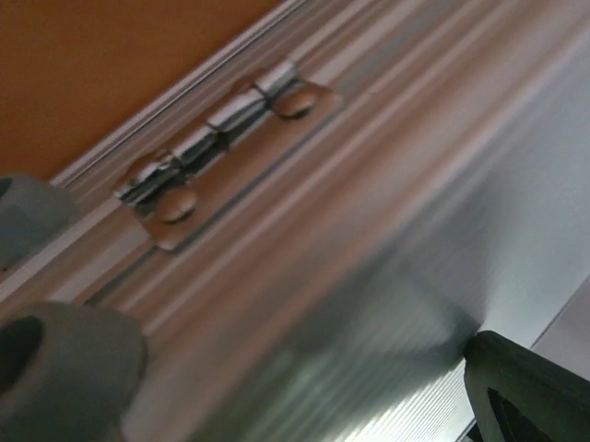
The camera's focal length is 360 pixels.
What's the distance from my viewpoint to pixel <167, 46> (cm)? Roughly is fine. 7 centimeters
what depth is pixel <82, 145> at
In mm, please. 70 millimeters
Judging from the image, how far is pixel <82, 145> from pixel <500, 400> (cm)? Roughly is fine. 10 centimeters
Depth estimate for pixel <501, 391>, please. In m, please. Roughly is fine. 0.08 meters
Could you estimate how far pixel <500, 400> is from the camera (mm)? 81 millimeters
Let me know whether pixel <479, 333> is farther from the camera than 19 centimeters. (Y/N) N
